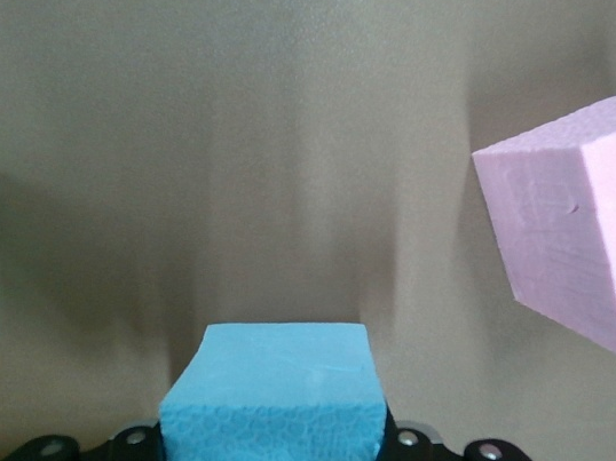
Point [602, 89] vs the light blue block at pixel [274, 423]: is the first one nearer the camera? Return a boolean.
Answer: False
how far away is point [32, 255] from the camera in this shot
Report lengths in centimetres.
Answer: About 15.6 centimetres.
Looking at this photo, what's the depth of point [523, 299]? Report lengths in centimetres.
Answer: About 16.9 centimetres.
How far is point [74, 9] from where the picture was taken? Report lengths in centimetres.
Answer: About 14.7 centimetres.
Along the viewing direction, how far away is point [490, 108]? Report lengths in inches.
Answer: About 6.5 inches.
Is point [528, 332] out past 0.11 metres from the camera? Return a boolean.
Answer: True
